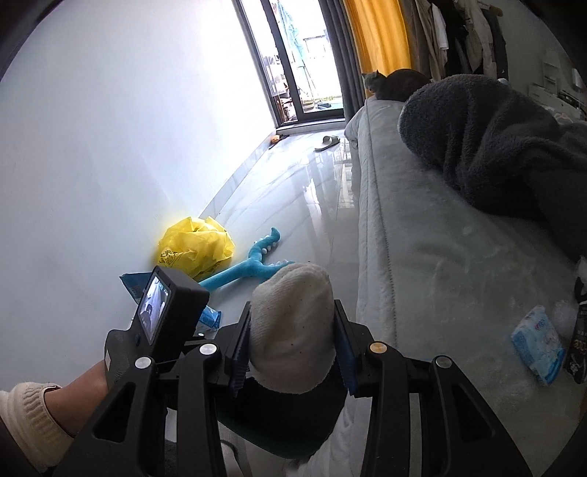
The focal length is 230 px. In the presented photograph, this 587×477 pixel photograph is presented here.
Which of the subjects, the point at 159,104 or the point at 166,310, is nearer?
the point at 166,310

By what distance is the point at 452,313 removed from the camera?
6.41 inches

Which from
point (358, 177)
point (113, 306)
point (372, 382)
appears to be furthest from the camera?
point (358, 177)

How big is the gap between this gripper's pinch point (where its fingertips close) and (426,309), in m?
0.14

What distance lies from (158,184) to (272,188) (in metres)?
0.68

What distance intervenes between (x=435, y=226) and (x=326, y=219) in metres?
0.77

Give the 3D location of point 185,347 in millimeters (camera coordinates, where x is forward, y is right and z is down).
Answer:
(148, -83, 78)

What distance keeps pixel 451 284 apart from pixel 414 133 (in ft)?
0.85

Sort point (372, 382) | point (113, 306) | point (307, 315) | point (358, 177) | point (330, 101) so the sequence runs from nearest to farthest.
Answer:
point (372, 382)
point (307, 315)
point (113, 306)
point (358, 177)
point (330, 101)

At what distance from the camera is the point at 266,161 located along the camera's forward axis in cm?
166.6

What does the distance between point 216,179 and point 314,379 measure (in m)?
1.36

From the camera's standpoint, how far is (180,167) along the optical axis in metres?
1.00

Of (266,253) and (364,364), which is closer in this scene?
(364,364)

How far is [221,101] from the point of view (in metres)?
1.24

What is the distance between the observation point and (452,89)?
211 mm

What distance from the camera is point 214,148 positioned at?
1.24 m

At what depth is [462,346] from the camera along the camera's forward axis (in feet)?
0.45

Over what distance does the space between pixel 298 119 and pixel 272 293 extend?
7.833 ft

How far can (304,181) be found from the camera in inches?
50.92

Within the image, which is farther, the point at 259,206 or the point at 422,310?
the point at 259,206

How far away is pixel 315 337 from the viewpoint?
0.09 m

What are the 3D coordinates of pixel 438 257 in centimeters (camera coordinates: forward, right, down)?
(21.0, 16.0, 1.1)

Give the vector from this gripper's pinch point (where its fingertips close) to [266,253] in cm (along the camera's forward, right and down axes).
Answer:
(81.6, -11.3, -1.2)

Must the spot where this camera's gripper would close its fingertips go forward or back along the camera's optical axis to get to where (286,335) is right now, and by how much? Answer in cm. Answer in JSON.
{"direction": "back", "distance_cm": 3.8}

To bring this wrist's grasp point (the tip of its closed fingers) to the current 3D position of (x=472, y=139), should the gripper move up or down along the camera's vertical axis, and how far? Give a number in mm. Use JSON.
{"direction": "up", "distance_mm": 184}

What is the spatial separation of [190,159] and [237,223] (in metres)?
0.45

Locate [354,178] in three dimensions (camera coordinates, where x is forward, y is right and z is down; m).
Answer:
(1.190, 0.345, -0.388)
